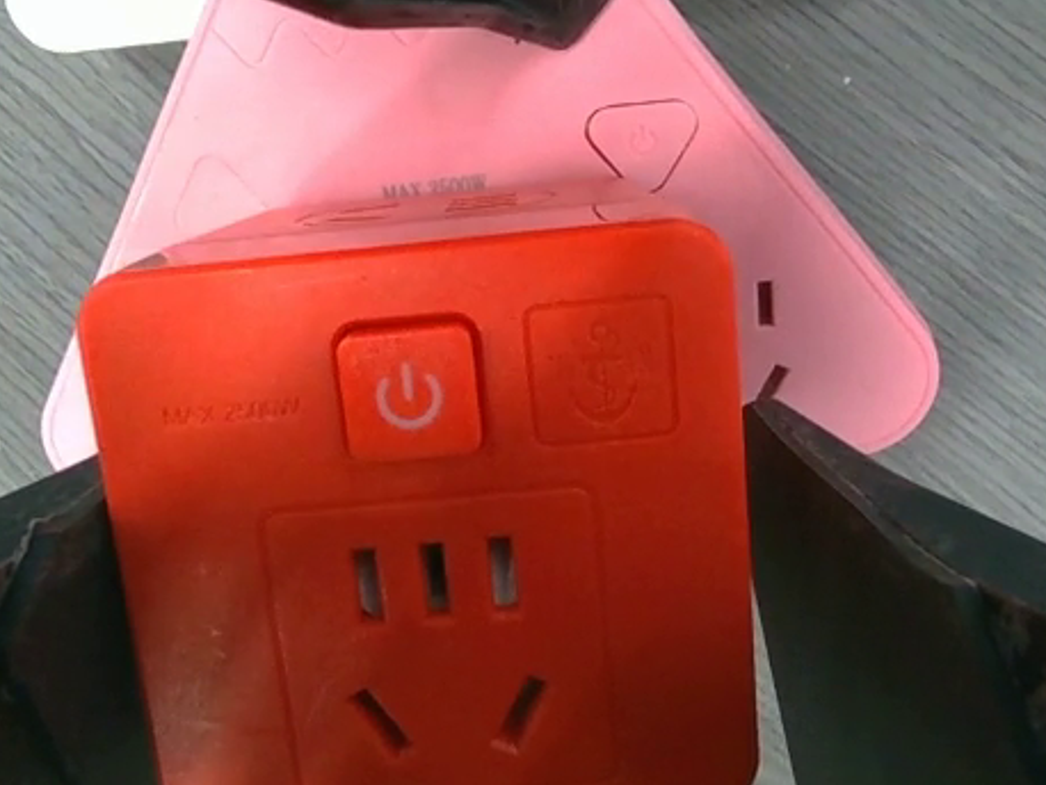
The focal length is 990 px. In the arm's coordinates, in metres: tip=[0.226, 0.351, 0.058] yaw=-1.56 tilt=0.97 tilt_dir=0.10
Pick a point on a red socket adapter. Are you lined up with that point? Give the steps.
Red socket adapter: pixel (412, 382)
Where the gripper would land if it went straight down: (494, 416)
Gap right in the image ~ 0.001 m
Gap up in the image ~ 0.005 m
Image right, in the arm's axes = (cos(yaw), sin(yaw)) = (cos(-1.56), sin(-1.56)) = (0.011, -1.000)
Image up, in the arm's axes = (-sin(yaw), cos(yaw)) = (1.000, 0.011)
Move = gap right * image right + gap up * image up = 0.001 * (0.011, -1.000) + 0.005 * (1.000, 0.011) = (0.005, -0.001) m
Goal = tip + move = (0.226, 0.351) + (0.005, -0.001) = (0.231, 0.350) m
Distance to move = sqrt(0.005**2 + (-0.001)**2) = 0.005 m
Lined up (within 0.02 m)? 0.005 < 0.02, so yes
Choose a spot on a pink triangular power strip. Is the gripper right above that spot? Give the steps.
Pink triangular power strip: pixel (318, 112)
Where the gripper would land if it went straight down: (494, 416)
Gap right in the image ~ -0.026 m
Gap up in the image ~ 0.046 m
Image right, in the arm's axes = (cos(yaw), sin(yaw)) = (cos(-1.56), sin(-1.56)) = (0.011, -1.000)
Image up, in the arm's axes = (-sin(yaw), cos(yaw)) = (1.000, 0.011)
Move = gap right * image right + gap up * image up = -0.026 * (0.011, -1.000) + 0.046 * (1.000, 0.011) = (0.046, 0.027) m
Goal = tip + move = (0.226, 0.351) + (0.046, 0.027) = (0.272, 0.378) m
Distance to move = sqrt(0.046**2 + 0.027**2) = 0.053 m
Lined up (within 0.02 m)? 0.053 >= 0.02, so no
